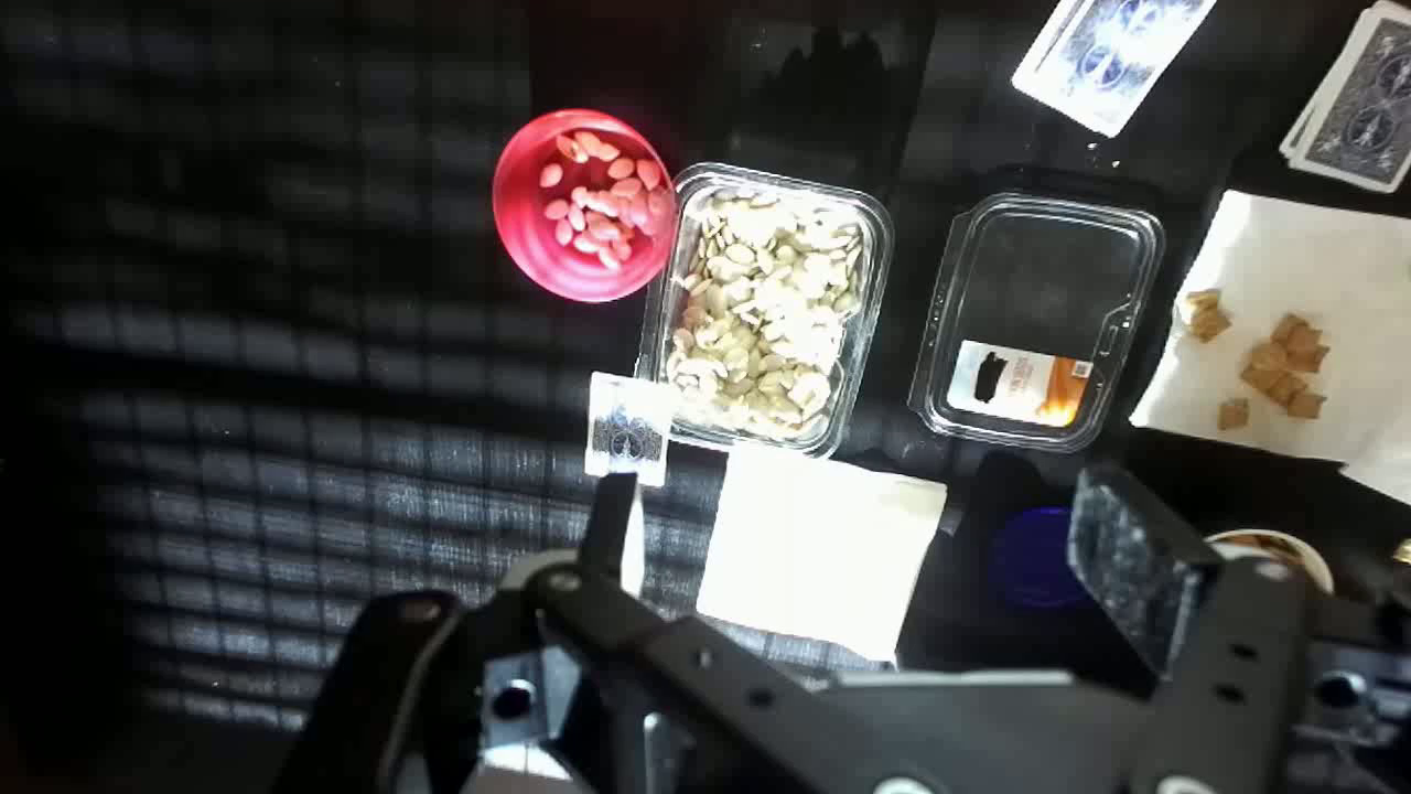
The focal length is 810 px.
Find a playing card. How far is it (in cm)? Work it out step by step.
Pixel: (628, 429)
Edge pixels: (588, 424), (670, 436)
Size in pixels = √((670 - 588)² + (436 - 424)²) = 83 px
True size ≈ 6.6 cm
Distance = focal length · true size / size in pixels = 810 · 6.6 / 83 = 64.4 cm
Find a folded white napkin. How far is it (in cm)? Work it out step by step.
Pixel: (821, 550)
Edge pixels: (714, 524), (917, 575)
Size in pixels = √((917 - 714)² + (575 - 524)²) = 209 px
True size ≈ 16.8 cm
Distance = focal length · true size / size in pixels = 810 · 16.8 / 209 = 65.1 cm
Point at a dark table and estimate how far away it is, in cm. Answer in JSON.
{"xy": [276, 330], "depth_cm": 64.3}
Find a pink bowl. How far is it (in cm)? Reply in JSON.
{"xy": [534, 245], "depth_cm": 56.4}
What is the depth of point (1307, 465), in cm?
57.8
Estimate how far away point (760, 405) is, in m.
0.569
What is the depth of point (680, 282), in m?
0.543
